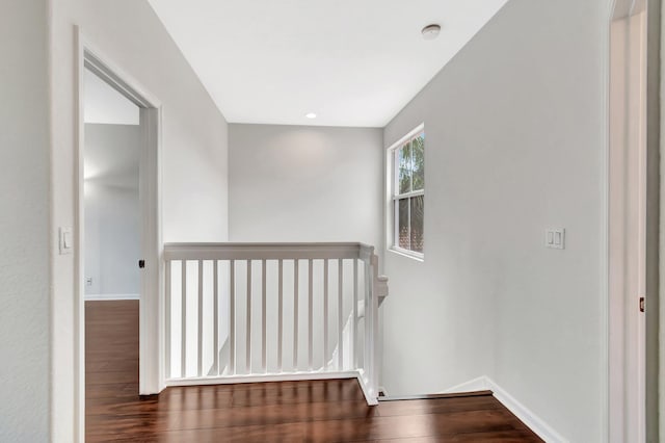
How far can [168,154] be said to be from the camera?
2.26 m

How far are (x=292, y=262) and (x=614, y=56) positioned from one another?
379 centimetres

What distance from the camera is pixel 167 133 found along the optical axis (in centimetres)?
224

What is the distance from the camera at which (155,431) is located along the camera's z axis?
1.66 metres

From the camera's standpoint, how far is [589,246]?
1.42 metres

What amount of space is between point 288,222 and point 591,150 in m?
3.68

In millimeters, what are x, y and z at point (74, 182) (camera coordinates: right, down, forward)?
(-1054, -159, 1316)

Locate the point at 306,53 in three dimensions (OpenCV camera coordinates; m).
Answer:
(-0.21, -1.33, 2.56)

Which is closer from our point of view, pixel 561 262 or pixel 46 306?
pixel 46 306

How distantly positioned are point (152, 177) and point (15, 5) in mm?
993

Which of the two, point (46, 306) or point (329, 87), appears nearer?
point (46, 306)

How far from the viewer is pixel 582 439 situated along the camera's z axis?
1453 mm

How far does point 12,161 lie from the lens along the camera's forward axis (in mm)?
1181

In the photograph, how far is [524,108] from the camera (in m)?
1.82

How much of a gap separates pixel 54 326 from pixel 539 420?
7.47 feet

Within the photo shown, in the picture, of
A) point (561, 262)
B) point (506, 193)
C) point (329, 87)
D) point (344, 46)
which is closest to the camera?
point (561, 262)

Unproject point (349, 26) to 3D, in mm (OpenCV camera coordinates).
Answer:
(117, -1329, 2199)

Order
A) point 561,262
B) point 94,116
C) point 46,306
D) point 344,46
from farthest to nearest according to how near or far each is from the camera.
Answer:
point 94,116, point 344,46, point 561,262, point 46,306

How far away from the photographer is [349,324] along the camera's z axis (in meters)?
4.61

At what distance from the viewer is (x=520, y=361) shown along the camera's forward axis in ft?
6.03

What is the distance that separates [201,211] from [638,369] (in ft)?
10.4

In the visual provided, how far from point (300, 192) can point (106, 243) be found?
278cm
